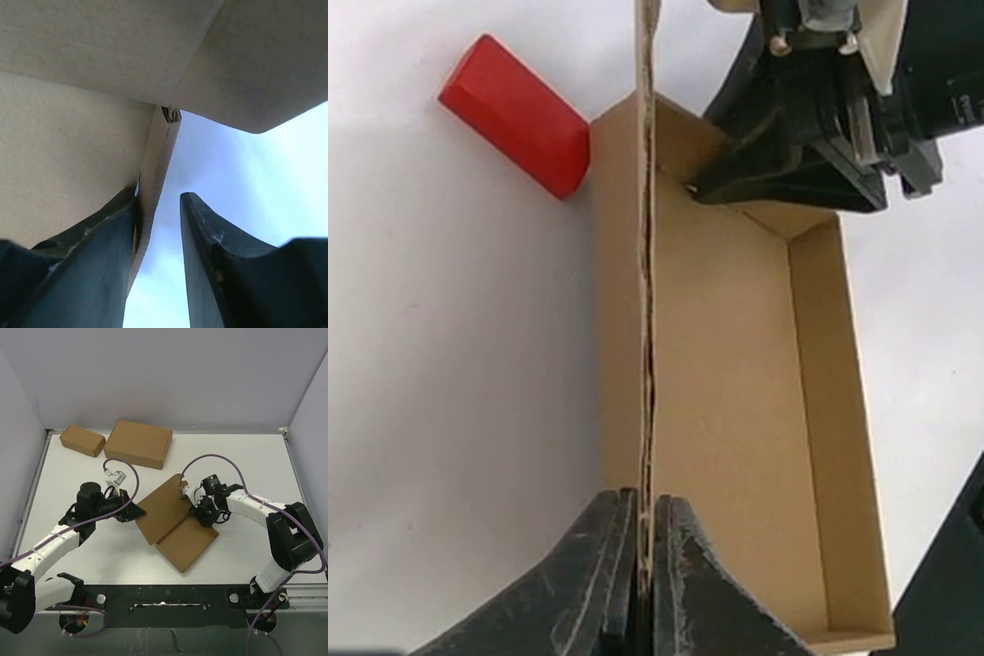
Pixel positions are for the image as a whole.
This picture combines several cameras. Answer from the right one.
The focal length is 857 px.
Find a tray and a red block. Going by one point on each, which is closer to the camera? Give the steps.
Tray: at (734, 408), depth ≈ 35.6 cm
Red block: at (518, 112), depth ≈ 31.0 cm
Compare the depths: 31.0 < 35.6
Closer: red block
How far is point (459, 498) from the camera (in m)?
0.285
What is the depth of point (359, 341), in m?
0.272
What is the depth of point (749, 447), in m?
0.358
